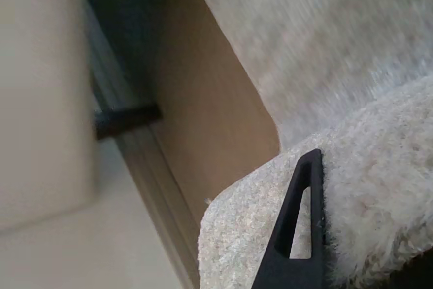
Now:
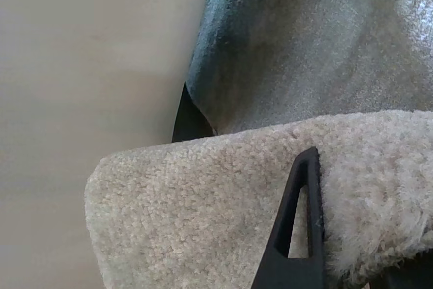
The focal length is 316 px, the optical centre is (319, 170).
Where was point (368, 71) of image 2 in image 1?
out of view
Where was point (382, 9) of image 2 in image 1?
out of view
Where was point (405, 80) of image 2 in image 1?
out of view
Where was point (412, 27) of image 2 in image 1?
out of view
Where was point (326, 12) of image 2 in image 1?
out of view
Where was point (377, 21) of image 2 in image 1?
out of view
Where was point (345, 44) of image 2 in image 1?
out of view
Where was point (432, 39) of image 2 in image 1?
out of view
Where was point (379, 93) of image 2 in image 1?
out of view
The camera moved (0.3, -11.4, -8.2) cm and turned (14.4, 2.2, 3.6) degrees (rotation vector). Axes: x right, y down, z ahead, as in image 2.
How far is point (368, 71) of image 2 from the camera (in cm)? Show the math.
Same point in image 1: out of view, so can't triangulate
Estimated depth ≈ 34.0 cm
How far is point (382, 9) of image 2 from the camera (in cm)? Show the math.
Same point in image 1: out of view, so can't triangulate
Estimated depth ≈ 31.5 cm
